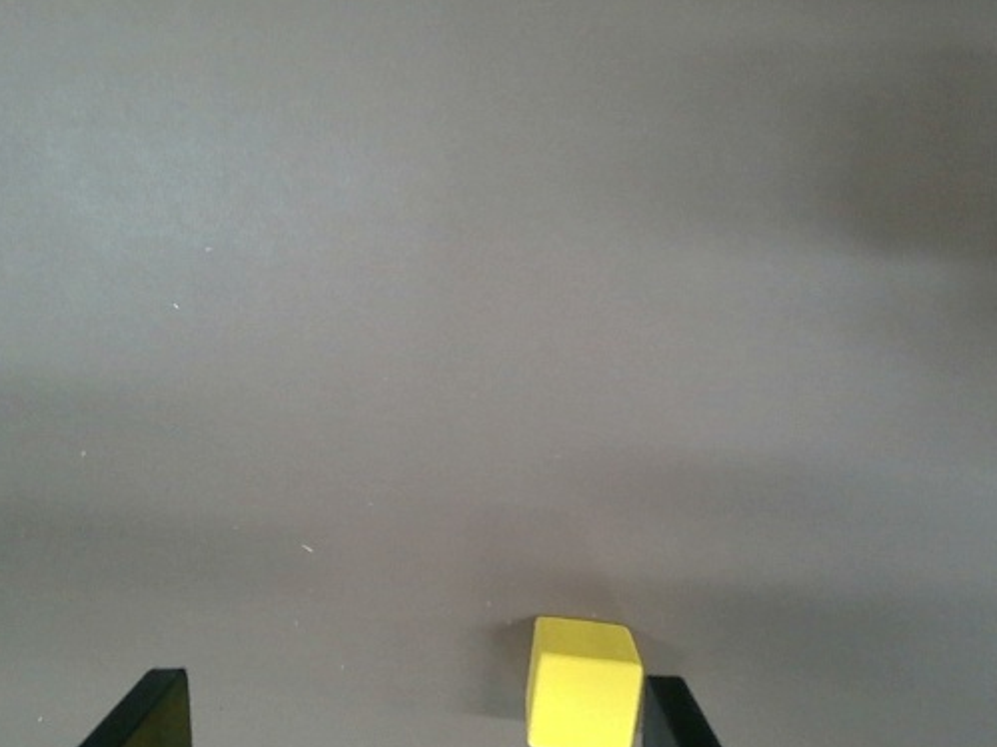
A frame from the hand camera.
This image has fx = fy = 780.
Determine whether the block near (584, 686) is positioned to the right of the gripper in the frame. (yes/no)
yes
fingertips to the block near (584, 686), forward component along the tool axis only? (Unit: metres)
0.190 m
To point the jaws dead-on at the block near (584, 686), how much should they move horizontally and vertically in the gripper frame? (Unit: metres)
right by 0.064 m; down by 0.092 m
